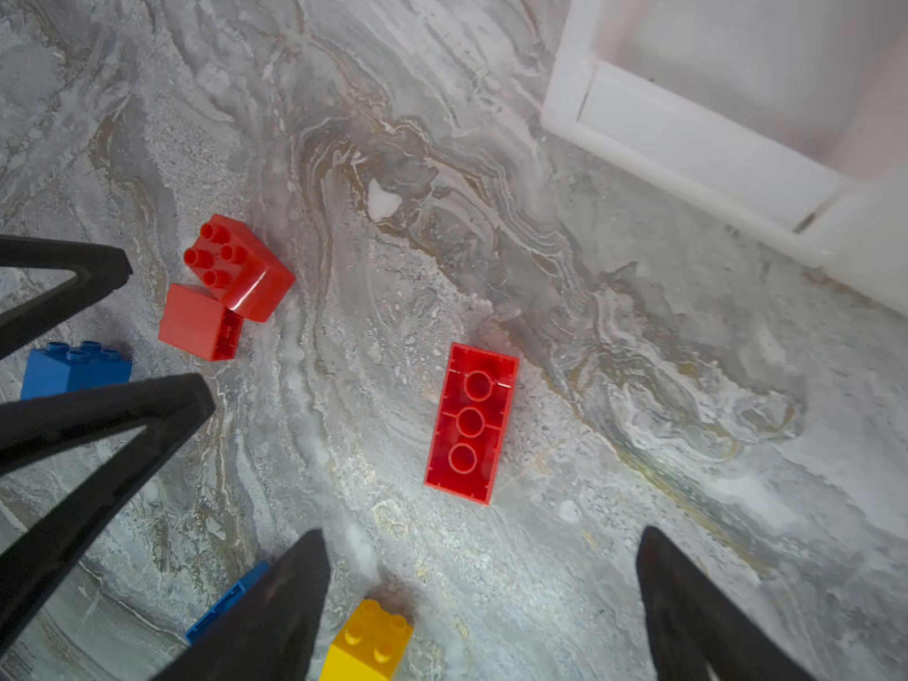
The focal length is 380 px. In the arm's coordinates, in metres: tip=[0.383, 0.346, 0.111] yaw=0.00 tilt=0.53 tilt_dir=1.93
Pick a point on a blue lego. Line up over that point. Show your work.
Blue lego: pixel (61, 370)
Spot straight below the gripper: (515, 443)
Gap right in the picture ≈ -0.247 m
Gap up in the picture ≈ 0.036 m
Picture right, in the arm's axes = (cos(yaw), sin(yaw)) = (cos(0.00), sin(0.00)) = (1.000, 0.000)
Picture up, in the arm's axes = (-sin(yaw), cos(yaw)) = (0.000, 1.000)
Move = gap right × picture right + gap up × picture up = -0.247 × (1.000, 0.000) + 0.036 × (0.000, 1.000) = (-0.247, 0.036) m
Goal = tip + move = (0.383, 0.346) + (-0.247, 0.036) = (0.136, 0.382) m
Distance to move = √((-0.247)² + 0.036²) = 0.250 m
Lined up already (within 0.02 m)? 0.250 ≥ 0.02, so no
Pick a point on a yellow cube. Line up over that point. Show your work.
Yellow cube: pixel (368, 648)
Spot straight below the gripper: (515, 443)
Gap right in the picture ≈ -0.069 m
Gap up in the picture ≈ -0.088 m
Picture right, in the arm's axes = (cos(yaw), sin(yaw)) = (cos(0.00), sin(0.00)) = (1.000, 0.000)
Picture up, in the arm's axes = (-sin(yaw), cos(yaw)) = (0.000, 1.000)
Move = gap right × picture right + gap up × picture up = -0.069 × (1.000, 0.000) + (-0.088) × (0.000, 1.000) = (-0.069, -0.088) m
Goal = tip + move = (0.383, 0.346) + (-0.069, -0.088) = (0.314, 0.258) m
Distance to move = √((-0.069)² + (-0.088)²) = 0.112 m
Lined up already (within 0.02 m)? 0.112 ≥ 0.02, so no
